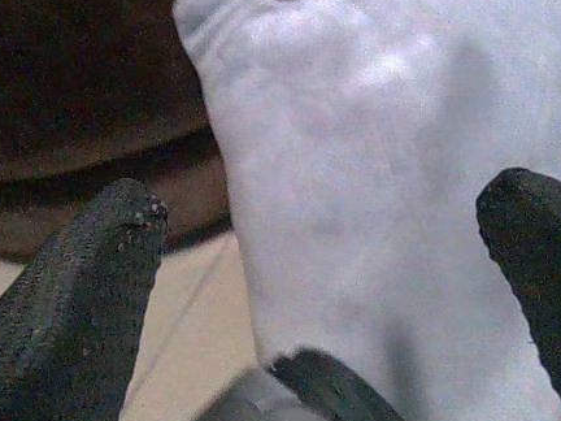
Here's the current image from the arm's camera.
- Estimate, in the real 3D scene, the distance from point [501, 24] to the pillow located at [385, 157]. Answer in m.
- 0.105 m
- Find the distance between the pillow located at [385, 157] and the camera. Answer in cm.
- 24.9 cm
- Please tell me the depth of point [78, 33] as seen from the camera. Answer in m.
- 0.266 m
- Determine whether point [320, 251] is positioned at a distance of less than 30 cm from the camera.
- Yes
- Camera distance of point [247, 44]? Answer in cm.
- 26.2 cm
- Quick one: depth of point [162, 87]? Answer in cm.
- 32.2 cm
